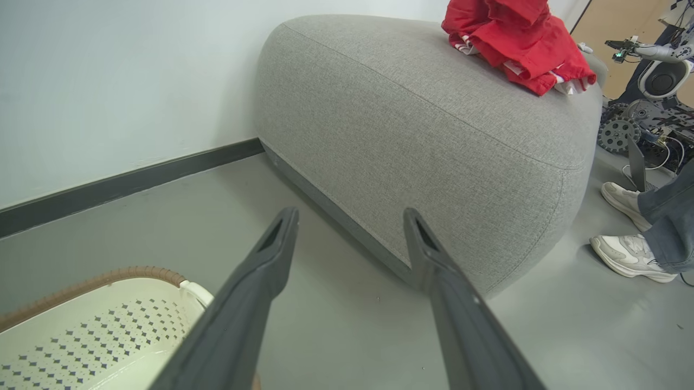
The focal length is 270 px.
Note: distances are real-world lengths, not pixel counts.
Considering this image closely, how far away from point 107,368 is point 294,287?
25.8cm

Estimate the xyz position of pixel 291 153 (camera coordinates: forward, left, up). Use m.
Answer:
(0.487, 0.104, 0.099)

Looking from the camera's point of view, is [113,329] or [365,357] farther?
[365,357]

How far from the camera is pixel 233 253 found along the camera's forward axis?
1.537ft

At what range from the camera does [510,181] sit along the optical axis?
0.939 feet

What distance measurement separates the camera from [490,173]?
0.959ft

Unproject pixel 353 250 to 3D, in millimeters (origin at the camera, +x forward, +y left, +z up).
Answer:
(545, -11, -90)

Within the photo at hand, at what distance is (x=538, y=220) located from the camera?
0.291 meters

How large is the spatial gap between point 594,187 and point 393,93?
3.825 ft

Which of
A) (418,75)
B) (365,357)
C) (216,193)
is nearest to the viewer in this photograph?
(418,75)

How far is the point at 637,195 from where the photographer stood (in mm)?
879

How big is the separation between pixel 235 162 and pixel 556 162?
60.9 centimetres

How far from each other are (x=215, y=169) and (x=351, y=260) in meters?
0.369

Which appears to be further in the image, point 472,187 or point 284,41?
point 284,41

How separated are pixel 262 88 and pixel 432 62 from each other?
294 mm

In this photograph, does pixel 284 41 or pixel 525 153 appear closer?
pixel 525 153

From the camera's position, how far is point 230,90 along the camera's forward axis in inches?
20.86

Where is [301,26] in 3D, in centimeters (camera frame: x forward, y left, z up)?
(41.8, 7.4, 29.0)

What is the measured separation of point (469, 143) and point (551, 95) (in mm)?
204

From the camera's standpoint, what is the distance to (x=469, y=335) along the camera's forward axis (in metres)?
0.064

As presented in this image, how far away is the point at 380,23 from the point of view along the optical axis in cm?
46.2

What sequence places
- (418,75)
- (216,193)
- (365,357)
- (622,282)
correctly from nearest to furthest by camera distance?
(418,75) < (365,357) < (216,193) < (622,282)

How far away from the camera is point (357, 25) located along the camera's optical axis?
421 millimetres
